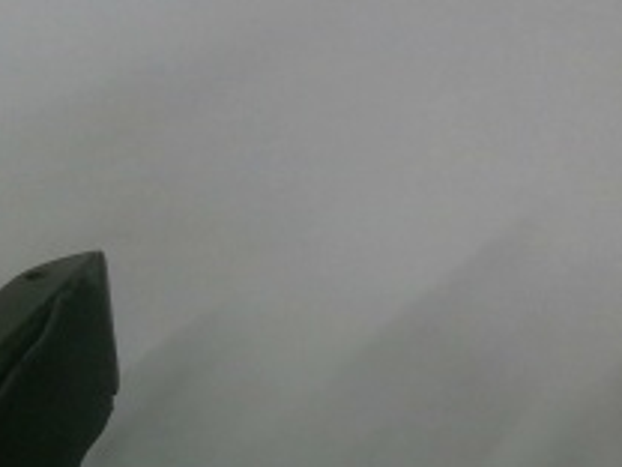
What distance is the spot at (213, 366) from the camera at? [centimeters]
12 cm
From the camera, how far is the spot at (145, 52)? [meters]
0.15 m
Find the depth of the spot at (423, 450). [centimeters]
12 cm
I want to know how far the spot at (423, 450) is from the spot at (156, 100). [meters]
0.09 m
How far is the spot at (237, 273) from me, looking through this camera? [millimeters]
129 mm
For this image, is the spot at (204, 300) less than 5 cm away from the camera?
no
